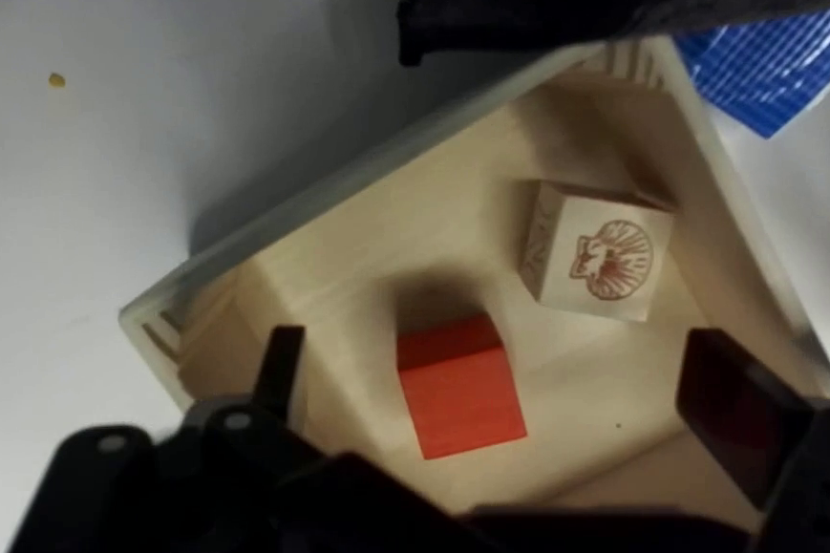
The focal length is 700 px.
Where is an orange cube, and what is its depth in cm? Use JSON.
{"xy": [453, 363], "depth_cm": 19.0}
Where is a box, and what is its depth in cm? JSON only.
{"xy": [380, 256], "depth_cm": 21.3}
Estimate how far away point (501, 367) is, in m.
0.190
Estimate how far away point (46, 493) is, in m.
0.097
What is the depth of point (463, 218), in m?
0.210
